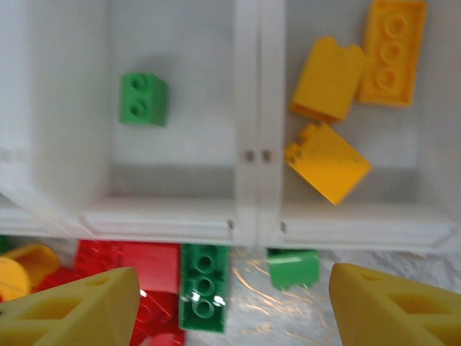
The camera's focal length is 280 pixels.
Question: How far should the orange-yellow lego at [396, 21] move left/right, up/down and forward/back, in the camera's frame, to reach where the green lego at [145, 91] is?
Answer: left: 0.158 metres, then down: 0.043 metres, then forward: 0.004 metres

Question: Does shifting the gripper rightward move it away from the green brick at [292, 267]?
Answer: nope

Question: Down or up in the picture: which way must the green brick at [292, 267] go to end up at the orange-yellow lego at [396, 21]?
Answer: up

